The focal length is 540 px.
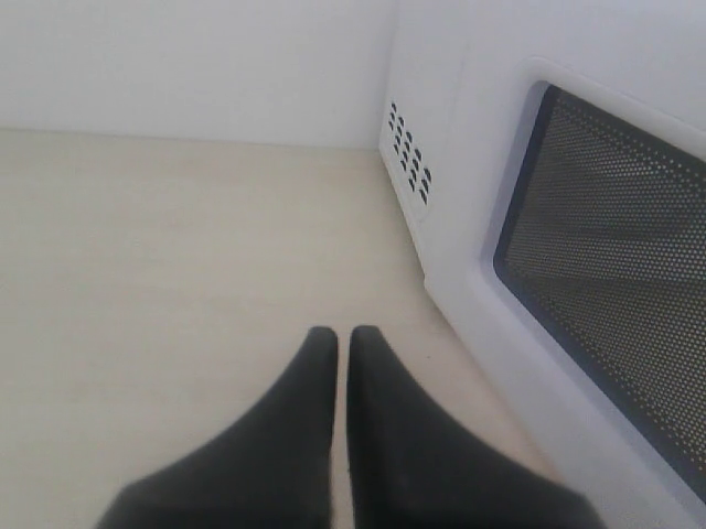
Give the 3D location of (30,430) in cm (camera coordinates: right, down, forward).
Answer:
(-17.7, 10.5, 30.2)

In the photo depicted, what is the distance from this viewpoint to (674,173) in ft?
0.725

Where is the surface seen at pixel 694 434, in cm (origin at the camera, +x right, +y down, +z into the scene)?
(13.9, 7.9, 22.2)

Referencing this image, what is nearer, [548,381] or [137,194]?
[548,381]

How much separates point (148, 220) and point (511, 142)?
327 millimetres

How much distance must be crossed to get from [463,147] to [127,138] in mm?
429

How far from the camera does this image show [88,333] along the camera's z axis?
1.208 feet

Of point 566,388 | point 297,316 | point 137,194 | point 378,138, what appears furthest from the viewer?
point 378,138

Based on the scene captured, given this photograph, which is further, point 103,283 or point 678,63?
point 103,283

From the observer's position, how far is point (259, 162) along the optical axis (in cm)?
62.0

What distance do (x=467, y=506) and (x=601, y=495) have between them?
266 mm

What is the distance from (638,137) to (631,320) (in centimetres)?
8.2

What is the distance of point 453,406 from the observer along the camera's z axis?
1.141 feet

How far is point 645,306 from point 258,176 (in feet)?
1.403

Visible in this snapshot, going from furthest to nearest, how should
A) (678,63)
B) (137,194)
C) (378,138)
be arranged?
(378,138) → (137,194) → (678,63)

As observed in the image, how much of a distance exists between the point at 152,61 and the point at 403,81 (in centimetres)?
26.9

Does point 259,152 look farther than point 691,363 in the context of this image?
Yes

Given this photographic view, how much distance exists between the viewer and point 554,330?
0.975 feet

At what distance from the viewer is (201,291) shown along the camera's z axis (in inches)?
16.40

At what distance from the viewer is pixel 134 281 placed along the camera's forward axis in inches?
16.48

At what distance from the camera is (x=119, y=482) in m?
0.282

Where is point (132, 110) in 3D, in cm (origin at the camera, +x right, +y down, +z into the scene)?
(-24.5, -14.6, 61.5)

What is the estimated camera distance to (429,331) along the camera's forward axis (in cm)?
40.7
